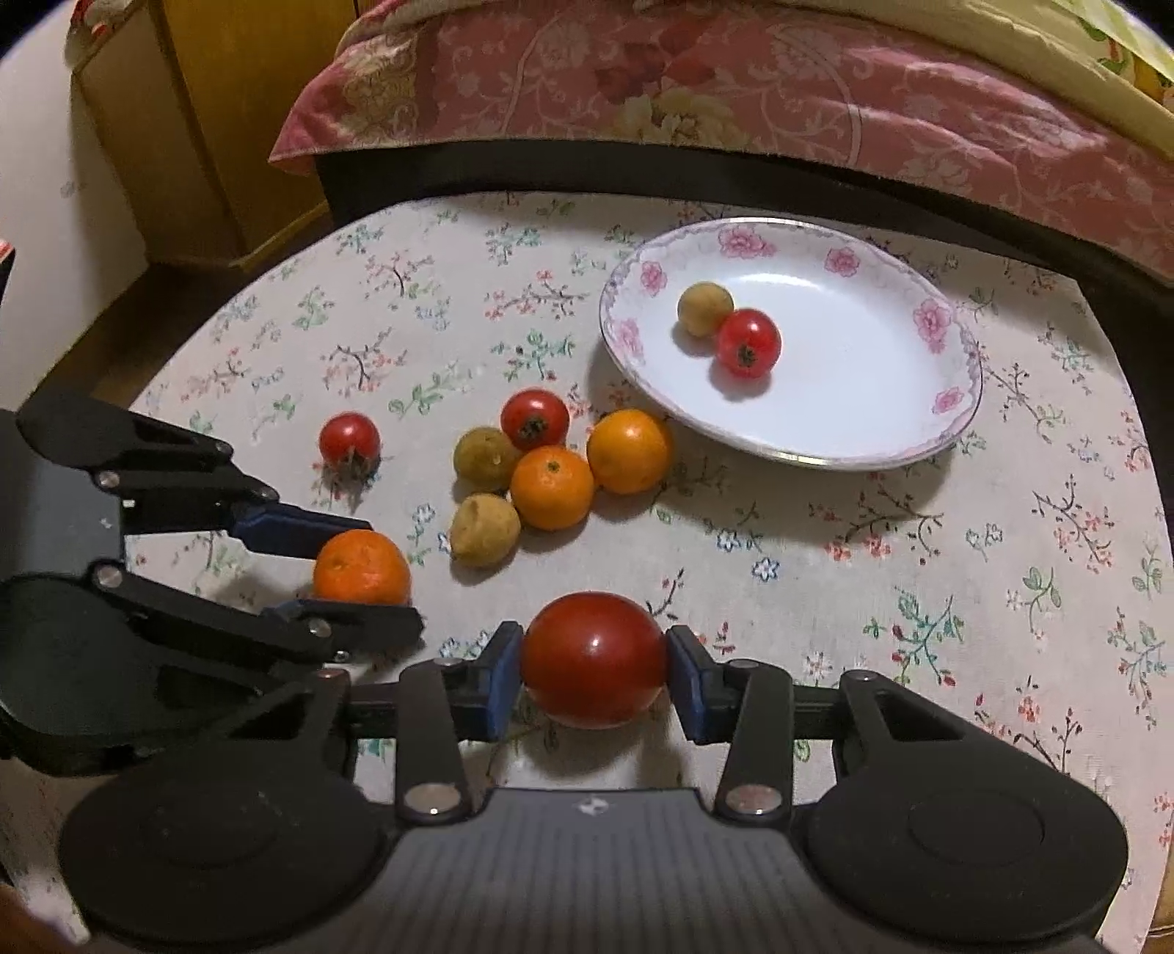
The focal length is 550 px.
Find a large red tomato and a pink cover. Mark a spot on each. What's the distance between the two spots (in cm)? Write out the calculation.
Large red tomato: at (593, 683), depth ≈ 12.0 cm
Pink cover: at (734, 81), depth ≈ 25.4 cm
Gap in the image plane ≈ 31.8 cm
Depth gap = 25.4 - 12.0 = 13.4 cm
Total distance = sqrt(gap in the image plane^2 + depth gap^2) = sqrt(31.8^2 + 13.4^2) = 34.5 cm
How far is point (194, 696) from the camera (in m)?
0.092
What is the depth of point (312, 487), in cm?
23.3
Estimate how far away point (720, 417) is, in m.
0.226
